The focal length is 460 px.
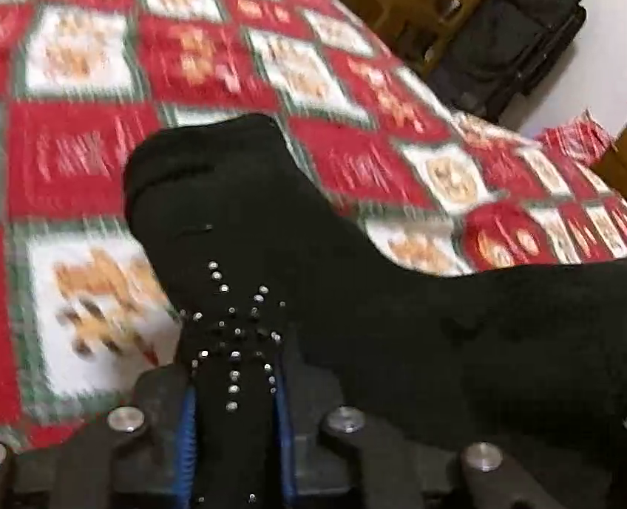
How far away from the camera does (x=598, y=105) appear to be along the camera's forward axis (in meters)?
1.429

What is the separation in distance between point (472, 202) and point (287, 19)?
283 mm

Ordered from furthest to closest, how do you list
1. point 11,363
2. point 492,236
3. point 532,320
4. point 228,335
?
point 492,236 > point 532,320 > point 11,363 > point 228,335

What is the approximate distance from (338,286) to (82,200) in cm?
13.7

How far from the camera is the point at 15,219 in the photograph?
0.178 meters

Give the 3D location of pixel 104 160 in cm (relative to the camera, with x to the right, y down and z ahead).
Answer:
(-11.3, -5.1, 22.3)

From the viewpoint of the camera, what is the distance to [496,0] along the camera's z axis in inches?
63.75

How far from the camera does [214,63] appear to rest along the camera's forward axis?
0.324 metres

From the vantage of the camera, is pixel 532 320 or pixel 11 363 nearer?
pixel 11 363

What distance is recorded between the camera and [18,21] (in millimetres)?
263

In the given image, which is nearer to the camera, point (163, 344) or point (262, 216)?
point (262, 216)

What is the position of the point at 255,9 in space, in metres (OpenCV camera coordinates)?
(-0.055, -0.264, 0.435)

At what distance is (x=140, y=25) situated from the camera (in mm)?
321

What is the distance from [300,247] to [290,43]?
1.085ft

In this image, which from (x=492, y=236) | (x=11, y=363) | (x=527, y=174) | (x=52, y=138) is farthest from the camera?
(x=527, y=174)

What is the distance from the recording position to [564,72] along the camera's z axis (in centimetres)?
155.8

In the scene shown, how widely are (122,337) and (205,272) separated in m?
0.070

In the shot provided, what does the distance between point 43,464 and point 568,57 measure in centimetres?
201.6

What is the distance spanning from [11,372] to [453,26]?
204.4 cm

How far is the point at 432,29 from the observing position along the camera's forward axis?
1767 mm

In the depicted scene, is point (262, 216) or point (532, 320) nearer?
point (262, 216)

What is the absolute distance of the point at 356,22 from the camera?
0.558 m

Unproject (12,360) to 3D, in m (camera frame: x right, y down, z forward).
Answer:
(-0.113, 0.044, 0.143)
